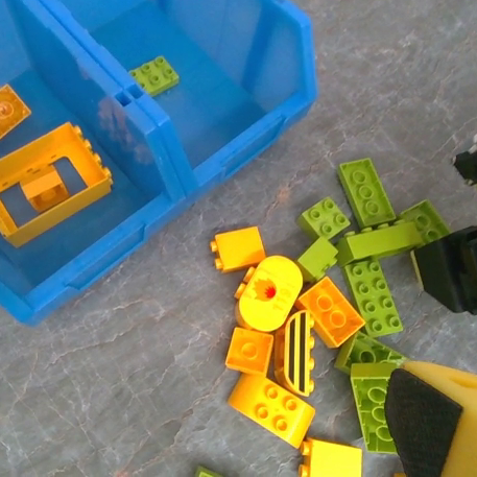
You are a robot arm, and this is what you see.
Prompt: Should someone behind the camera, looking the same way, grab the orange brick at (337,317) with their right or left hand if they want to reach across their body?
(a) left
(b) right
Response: a

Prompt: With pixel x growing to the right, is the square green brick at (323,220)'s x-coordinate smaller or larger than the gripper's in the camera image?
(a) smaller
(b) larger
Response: b

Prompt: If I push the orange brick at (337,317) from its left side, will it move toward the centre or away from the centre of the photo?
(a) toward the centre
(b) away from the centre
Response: b

